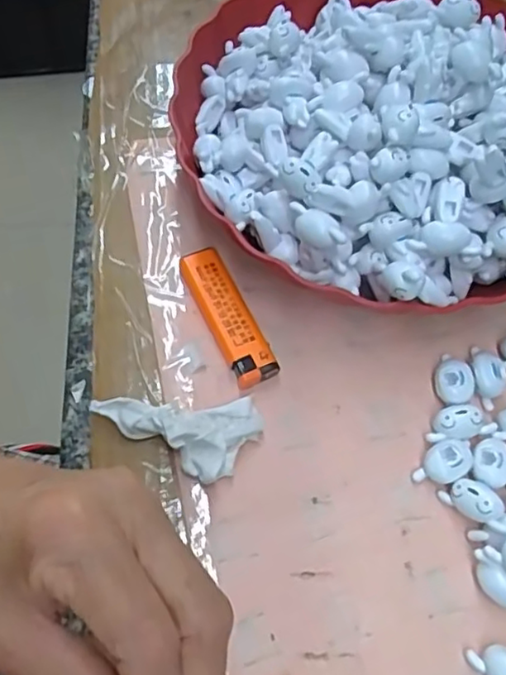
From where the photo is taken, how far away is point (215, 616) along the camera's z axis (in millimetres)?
189

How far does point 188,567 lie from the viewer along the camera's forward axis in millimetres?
195

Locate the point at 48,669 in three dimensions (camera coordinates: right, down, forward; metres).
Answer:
(-0.063, 0.102, 0.192)

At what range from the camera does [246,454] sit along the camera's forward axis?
309 mm

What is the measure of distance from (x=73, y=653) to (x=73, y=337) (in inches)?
6.96

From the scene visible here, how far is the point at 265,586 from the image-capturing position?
287 millimetres

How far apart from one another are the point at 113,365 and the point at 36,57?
130.9 centimetres

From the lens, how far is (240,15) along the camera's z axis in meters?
0.384

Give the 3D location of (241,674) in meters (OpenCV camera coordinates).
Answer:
(-0.005, 0.144, 0.271)

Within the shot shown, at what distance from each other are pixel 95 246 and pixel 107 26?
0.185 meters

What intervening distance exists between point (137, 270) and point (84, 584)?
0.205 metres

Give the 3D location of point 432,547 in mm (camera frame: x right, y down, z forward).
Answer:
(85, 99, 301)

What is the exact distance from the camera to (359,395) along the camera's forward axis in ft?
1.087

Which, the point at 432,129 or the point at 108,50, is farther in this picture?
the point at 108,50

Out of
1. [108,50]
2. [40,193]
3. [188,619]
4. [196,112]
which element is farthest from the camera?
[40,193]

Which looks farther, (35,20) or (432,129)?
(35,20)

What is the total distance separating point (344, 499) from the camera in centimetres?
30.6

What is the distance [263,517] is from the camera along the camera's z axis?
0.299m

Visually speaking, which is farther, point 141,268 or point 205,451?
point 141,268

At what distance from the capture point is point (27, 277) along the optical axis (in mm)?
1281

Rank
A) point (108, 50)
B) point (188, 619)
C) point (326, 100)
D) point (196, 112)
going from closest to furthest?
point (188, 619) < point (326, 100) < point (196, 112) < point (108, 50)

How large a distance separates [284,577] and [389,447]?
84 mm

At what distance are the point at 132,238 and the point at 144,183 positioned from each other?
1.61 inches
